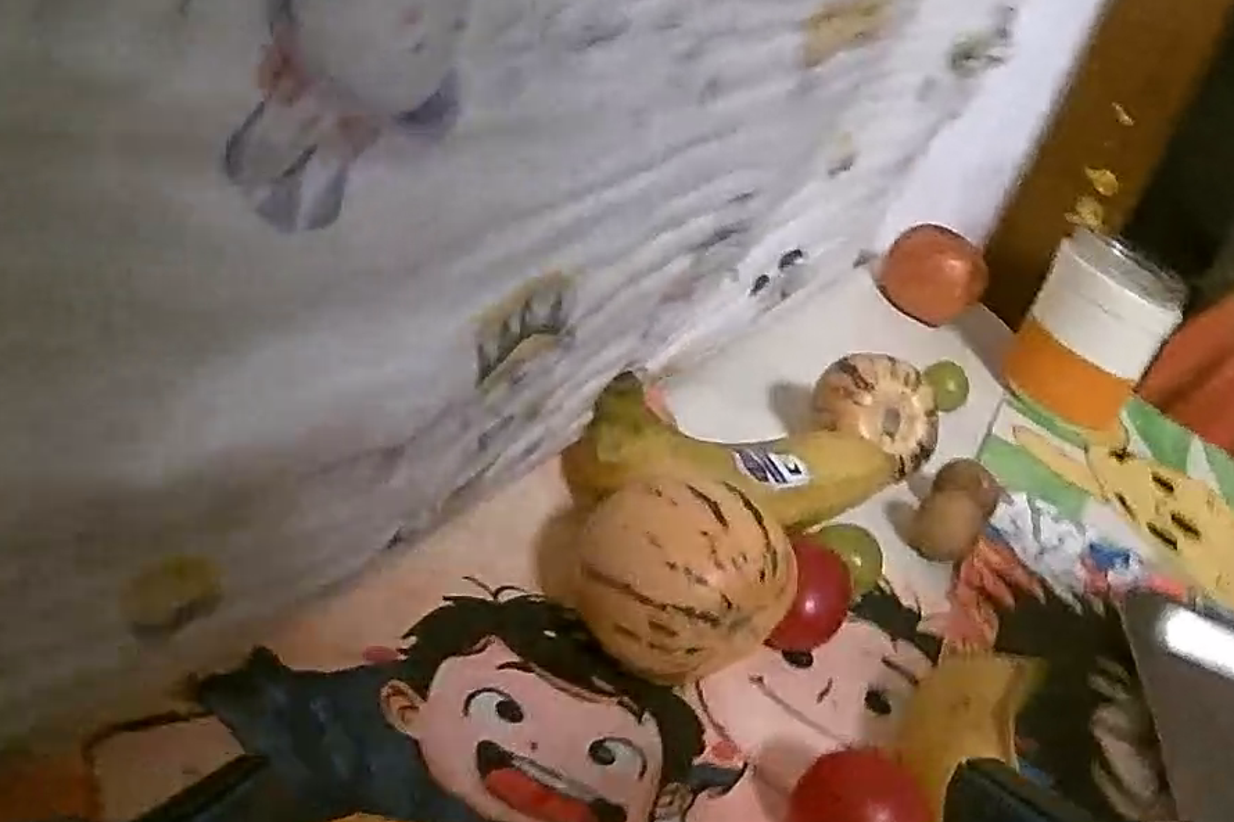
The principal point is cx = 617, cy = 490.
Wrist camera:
Along the camera axes (x forward, y right, z down), how far is the small banana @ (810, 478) from the camera in each direction? Give signed values in mm. (325, 63, -13)
If the camera's axes are x forward, y right, z down, what are the coordinates of the striped yellow melon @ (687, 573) relative to the camera, in mm? (236, 17, 13)
